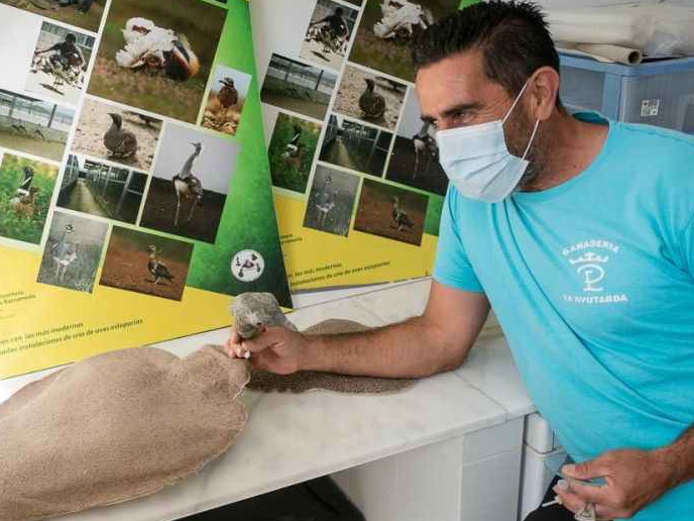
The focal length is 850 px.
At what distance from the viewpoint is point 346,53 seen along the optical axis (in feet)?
5.92

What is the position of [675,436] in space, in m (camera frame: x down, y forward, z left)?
(0.27, 1.31, -0.50)

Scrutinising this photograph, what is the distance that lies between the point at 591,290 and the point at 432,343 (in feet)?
1.12

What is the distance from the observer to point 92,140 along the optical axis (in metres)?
1.59

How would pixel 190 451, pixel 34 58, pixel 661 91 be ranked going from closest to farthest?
pixel 190 451
pixel 34 58
pixel 661 91

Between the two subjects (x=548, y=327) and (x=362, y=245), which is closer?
(x=548, y=327)

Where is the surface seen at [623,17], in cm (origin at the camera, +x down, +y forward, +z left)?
(-50, 179, -57)

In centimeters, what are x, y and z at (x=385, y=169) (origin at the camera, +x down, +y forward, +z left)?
(-20, 191, -9)

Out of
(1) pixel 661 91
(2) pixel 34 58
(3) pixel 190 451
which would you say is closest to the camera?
(3) pixel 190 451

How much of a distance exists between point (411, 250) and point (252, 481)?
2.70ft

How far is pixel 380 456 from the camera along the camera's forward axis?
135 cm

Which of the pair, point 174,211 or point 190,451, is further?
point 174,211

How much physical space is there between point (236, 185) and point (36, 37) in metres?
0.46

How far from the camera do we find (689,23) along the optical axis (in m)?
1.81

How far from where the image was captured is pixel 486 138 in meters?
1.27

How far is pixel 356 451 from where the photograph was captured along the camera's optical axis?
1336 mm

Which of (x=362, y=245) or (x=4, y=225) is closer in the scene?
(x=4, y=225)

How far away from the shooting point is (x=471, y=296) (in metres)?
1.53

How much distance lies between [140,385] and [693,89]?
51.5 inches

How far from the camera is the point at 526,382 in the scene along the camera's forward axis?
4.75 feet

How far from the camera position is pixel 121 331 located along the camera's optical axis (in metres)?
1.67

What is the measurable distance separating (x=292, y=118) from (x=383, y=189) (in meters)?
0.27

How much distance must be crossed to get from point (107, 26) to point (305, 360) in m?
0.71
